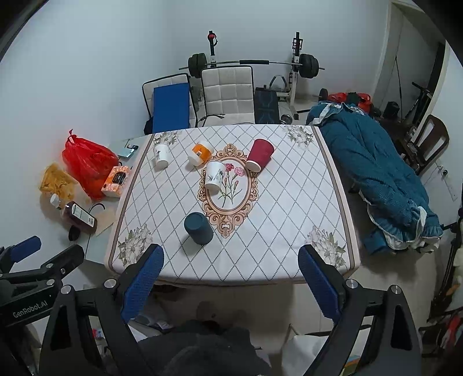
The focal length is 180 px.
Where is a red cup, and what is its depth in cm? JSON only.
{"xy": [261, 151], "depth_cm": 63.3}
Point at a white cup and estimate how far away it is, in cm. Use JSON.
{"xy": [216, 169], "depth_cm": 61.4}
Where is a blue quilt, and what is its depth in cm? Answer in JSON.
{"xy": [360, 154], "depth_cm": 112.8}
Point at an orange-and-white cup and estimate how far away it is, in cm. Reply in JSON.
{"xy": [203, 150], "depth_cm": 66.5}
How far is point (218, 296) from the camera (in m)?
1.076
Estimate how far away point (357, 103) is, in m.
1.697
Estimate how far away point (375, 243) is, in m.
0.910
